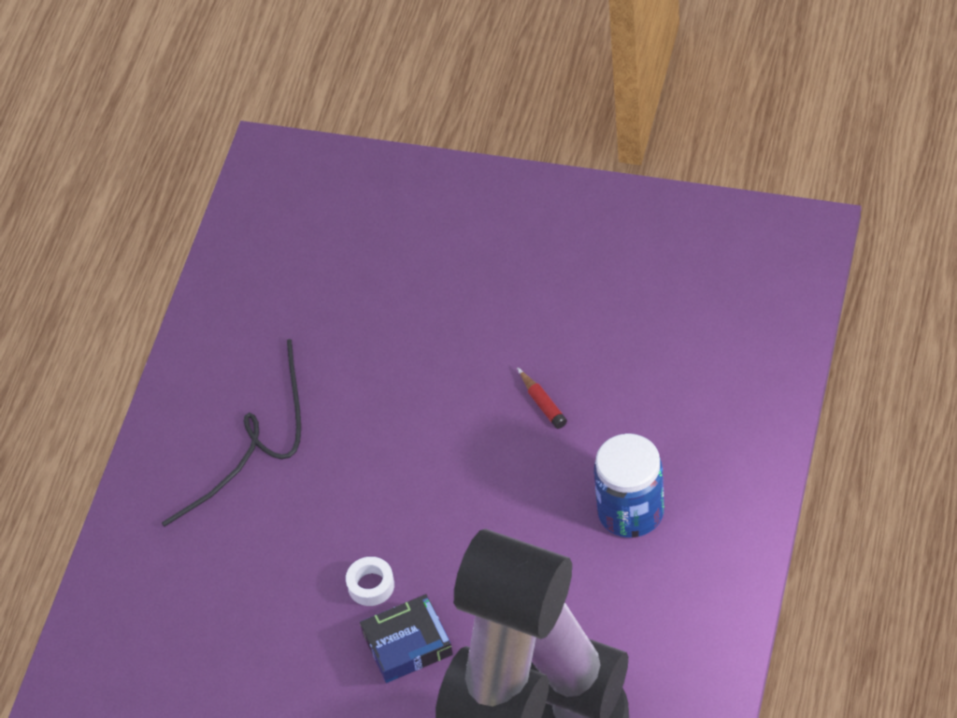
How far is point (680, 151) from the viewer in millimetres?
4270

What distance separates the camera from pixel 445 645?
2717 mm

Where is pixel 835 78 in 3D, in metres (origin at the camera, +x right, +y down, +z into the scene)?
(0.616, -0.484, 4.336)

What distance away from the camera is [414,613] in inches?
107.97

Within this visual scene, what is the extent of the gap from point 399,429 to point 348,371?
0.106 m

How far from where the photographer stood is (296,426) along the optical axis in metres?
2.925

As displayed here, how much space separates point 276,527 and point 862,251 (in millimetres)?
1568

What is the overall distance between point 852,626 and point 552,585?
1.579 m

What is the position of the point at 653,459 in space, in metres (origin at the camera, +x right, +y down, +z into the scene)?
(0.190, 0.109, 2.735)

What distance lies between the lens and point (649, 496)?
2.743 m

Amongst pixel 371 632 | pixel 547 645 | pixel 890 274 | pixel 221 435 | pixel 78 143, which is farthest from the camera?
pixel 78 143

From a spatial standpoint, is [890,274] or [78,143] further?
[78,143]

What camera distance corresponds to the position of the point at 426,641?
2.721 meters

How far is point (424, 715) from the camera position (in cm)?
270.0

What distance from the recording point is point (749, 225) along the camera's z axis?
304.7 cm

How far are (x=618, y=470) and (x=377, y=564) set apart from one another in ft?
0.956

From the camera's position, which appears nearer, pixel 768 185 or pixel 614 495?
pixel 614 495
